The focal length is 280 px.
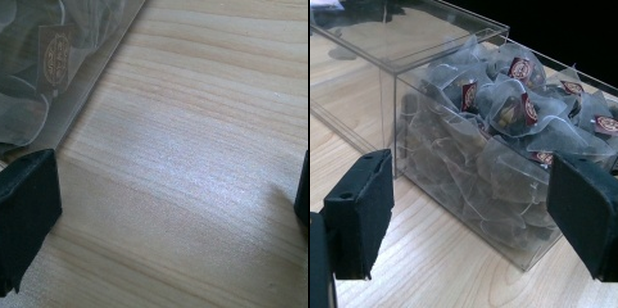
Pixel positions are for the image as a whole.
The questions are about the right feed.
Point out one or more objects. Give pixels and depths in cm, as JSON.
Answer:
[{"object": "tea bags", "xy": [505, 108], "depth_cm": 17.6}, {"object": "box wall", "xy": [428, 122], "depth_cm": 20.5}]

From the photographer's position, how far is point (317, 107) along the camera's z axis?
286 mm

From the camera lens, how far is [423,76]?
0.197m

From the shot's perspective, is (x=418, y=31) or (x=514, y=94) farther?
(x=418, y=31)

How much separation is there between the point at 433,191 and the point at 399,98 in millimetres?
87

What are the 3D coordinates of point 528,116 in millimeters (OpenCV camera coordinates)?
(40, -24, 177)

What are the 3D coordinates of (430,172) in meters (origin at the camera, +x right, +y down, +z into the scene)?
(-0.029, 0.015, 0.230)

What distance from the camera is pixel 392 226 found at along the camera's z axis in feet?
0.732

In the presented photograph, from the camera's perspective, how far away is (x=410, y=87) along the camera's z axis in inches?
7.66

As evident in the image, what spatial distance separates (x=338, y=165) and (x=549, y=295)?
21.1cm

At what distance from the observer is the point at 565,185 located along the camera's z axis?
92 mm

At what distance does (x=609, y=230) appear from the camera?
0.072 m

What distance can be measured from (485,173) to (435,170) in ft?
0.162

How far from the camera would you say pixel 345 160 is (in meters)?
0.263

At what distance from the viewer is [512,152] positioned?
171 mm

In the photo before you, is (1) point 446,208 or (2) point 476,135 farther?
(1) point 446,208

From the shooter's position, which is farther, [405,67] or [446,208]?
[446,208]

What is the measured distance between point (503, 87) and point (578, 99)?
0.066 metres
